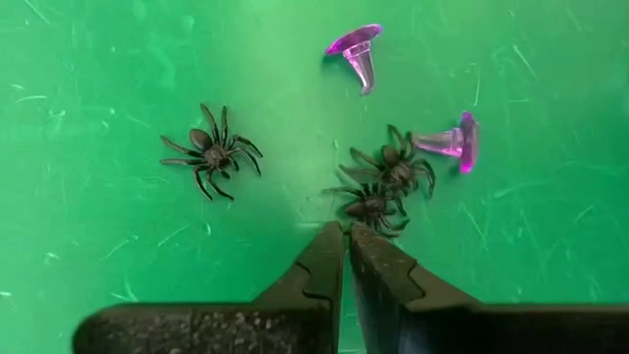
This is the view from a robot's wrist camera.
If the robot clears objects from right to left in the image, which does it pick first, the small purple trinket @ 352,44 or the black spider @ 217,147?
The small purple trinket
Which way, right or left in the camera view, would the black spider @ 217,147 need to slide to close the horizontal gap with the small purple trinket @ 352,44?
Right
